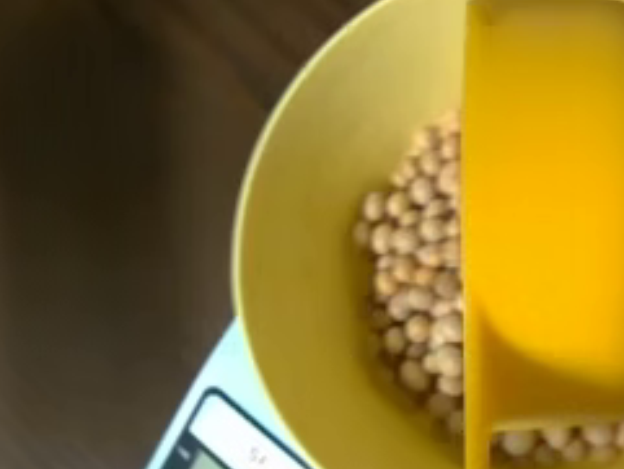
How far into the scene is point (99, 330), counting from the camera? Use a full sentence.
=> Point (99, 330) is at a depth of 30.9 centimeters.
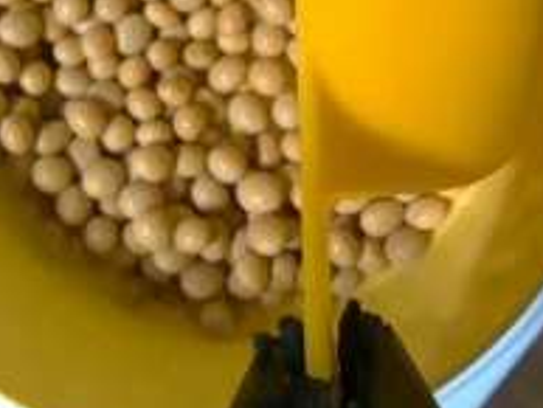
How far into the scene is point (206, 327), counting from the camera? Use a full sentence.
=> Point (206, 327) is at a depth of 16.9 centimeters.
